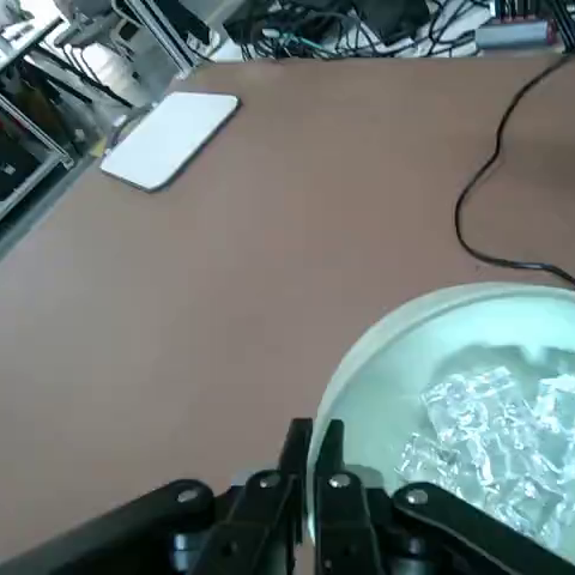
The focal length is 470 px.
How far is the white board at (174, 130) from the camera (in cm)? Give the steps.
True size ≈ 24.3 cm
Opposite edges: (125, 180), (211, 94)
Size in pixels = √((211 - 125)² + (180 - 94)²) = 122 px
Distance = focal length × true size / size in pixels = 470 × 24.3 / 122 = 93.6 cm
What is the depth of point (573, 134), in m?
0.452
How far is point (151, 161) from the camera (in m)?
0.877
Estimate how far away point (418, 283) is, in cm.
43.5
